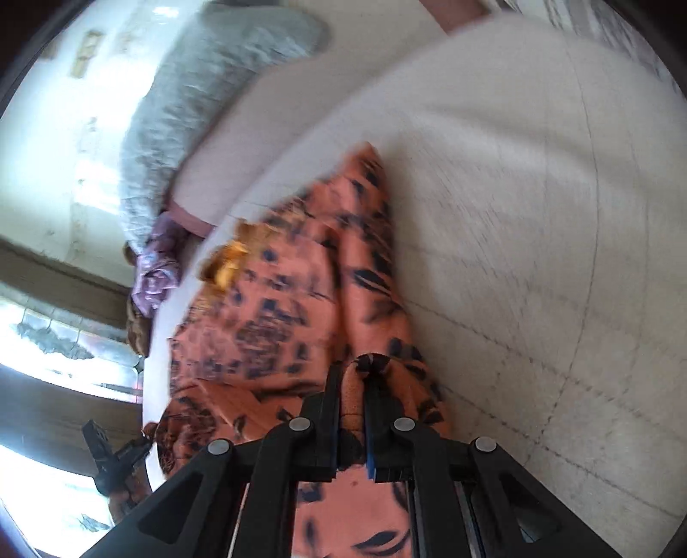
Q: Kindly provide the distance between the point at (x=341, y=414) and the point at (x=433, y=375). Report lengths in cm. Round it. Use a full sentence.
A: Taking depth into account, the point at (x=341, y=414) and the point at (x=433, y=375) are 8 cm apart.
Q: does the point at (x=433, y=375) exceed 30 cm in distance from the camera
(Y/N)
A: N
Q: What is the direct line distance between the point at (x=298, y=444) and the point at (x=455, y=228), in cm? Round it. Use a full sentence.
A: The point at (x=455, y=228) lies at a distance from the point at (x=298, y=444) of about 16 cm.
